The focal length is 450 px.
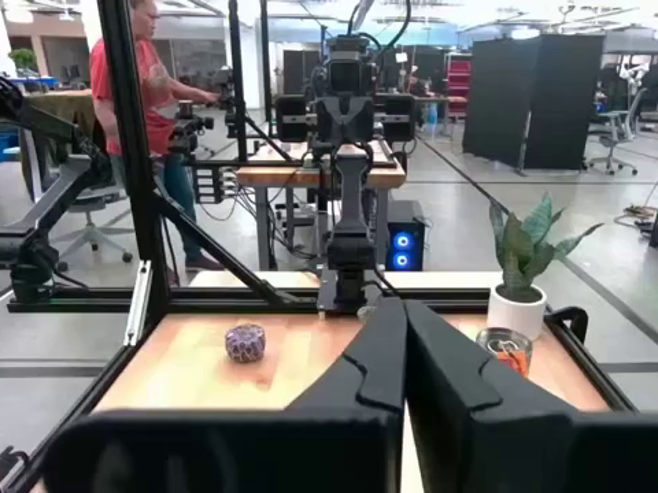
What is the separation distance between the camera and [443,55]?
17.083 feet

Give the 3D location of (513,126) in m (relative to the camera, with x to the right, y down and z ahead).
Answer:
(2.222, -1.445, 5.183)

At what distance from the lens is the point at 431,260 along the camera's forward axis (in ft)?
9.93

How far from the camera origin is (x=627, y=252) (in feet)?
10.66

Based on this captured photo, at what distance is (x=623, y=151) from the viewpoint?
5.76 m

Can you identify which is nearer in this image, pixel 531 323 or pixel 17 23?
pixel 531 323

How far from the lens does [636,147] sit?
5.63 meters

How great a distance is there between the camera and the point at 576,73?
4802mm

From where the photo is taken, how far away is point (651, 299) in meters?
2.58

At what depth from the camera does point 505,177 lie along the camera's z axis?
205.70 inches

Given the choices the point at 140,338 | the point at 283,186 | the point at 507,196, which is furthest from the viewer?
the point at 507,196

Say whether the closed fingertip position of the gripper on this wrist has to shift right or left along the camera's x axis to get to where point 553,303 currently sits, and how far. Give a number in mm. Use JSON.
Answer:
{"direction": "right", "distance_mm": 1312}

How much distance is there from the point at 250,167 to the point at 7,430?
138.5 cm

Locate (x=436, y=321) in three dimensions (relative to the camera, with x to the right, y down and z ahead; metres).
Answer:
(0.022, 0.015, 0.089)

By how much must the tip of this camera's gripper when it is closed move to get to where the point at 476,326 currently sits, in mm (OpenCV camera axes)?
(251, 128, 687)

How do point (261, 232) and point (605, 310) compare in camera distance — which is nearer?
point (261, 232)

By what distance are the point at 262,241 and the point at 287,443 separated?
86.87 inches

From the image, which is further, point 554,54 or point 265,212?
point 554,54

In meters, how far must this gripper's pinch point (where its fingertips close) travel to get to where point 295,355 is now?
0.64

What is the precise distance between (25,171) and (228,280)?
9.081 ft

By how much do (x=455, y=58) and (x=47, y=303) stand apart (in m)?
5.42

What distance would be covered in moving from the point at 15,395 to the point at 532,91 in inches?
204.14

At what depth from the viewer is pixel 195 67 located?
15.689 ft

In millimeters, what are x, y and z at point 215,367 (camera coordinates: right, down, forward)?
(-173, 187, 703)

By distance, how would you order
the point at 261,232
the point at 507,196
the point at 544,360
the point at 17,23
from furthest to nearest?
the point at 17,23
the point at 507,196
the point at 261,232
the point at 544,360

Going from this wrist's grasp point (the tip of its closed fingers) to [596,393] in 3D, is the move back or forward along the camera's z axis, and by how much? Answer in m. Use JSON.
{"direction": "forward", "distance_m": 0.507}

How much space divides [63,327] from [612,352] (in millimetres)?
2788
